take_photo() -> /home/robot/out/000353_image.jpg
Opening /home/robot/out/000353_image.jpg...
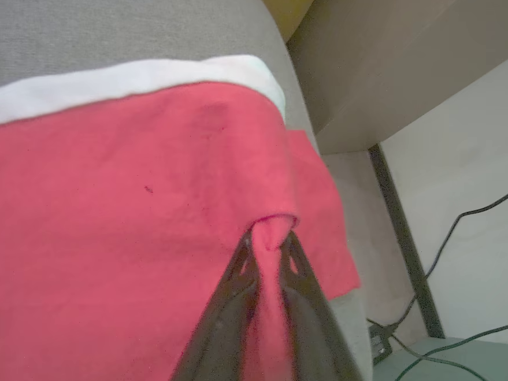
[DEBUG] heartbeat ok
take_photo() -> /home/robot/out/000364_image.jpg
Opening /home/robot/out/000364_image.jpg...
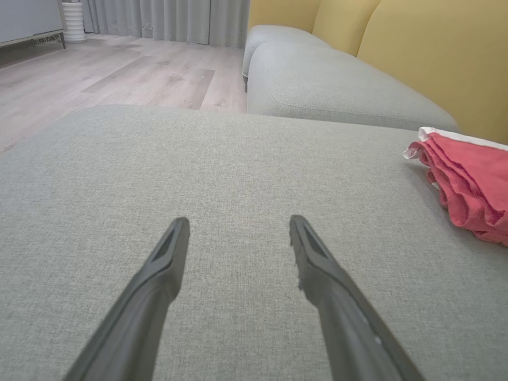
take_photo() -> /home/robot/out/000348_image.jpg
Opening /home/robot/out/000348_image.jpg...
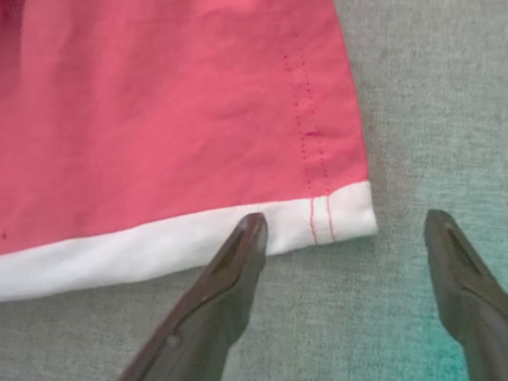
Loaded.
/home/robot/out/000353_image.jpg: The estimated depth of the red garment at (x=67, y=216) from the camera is 14.9 cm.
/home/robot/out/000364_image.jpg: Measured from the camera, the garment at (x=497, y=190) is 23.5 cm away.
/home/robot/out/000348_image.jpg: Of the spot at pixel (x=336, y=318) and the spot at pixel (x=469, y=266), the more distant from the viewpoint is the spot at pixel (x=336, y=318).
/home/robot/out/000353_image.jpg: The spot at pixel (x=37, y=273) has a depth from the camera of 13.5 cm.
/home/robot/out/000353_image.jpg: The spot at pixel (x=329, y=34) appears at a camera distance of 51.8 cm.
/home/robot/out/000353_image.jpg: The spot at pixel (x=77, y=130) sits 16.6 cm from the camera.
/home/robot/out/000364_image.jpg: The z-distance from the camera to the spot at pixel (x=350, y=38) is 165.5 cm.
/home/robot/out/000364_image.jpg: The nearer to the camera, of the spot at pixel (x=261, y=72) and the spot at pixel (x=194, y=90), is the spot at pixel (x=261, y=72).
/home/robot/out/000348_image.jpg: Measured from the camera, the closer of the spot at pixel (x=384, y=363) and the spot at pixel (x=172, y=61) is the spot at pixel (x=384, y=363).
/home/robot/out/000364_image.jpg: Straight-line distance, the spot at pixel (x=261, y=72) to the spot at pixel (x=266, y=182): 83.8 cm.
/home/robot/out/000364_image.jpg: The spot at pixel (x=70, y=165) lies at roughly 27.6 cm from the camera.
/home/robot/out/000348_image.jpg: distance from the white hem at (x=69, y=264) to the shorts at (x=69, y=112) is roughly 4.7 cm
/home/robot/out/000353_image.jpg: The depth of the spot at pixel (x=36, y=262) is 13.6 cm.
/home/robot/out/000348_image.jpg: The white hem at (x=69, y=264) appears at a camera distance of 12.2 cm.
